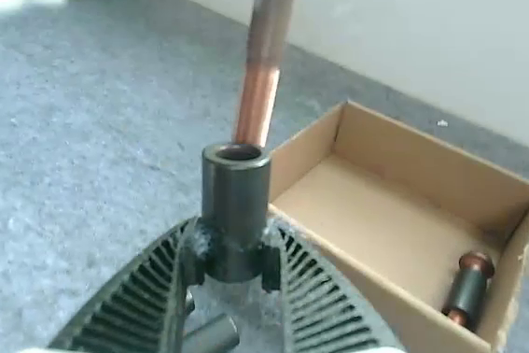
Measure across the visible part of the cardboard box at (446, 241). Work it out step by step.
Physical size ≈ 18.1 cm
Edge pixels: (326, 115), (515, 314)
Apparent size = √((515 − 326)² + (314 − 115)²) = 274 px
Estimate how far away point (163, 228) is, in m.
0.283
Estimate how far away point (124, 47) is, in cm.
51.3
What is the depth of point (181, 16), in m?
0.620
